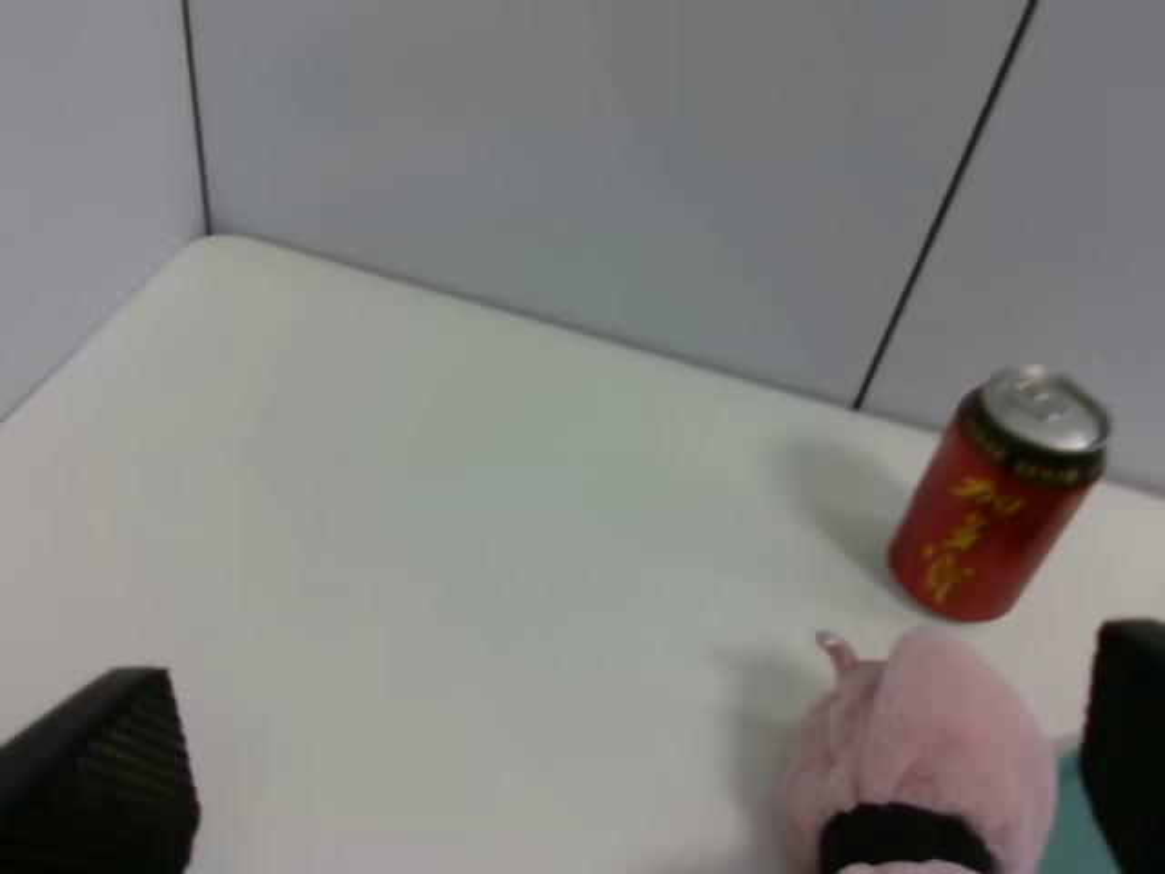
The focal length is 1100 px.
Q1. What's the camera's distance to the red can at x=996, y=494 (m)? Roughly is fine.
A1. From where the picture was taken, the red can at x=996, y=494 is about 0.47 m away.

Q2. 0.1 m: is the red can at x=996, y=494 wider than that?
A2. No

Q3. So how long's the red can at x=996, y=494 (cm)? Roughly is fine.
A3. In the real world, the longest dimension of the red can at x=996, y=494 is about 12 cm.

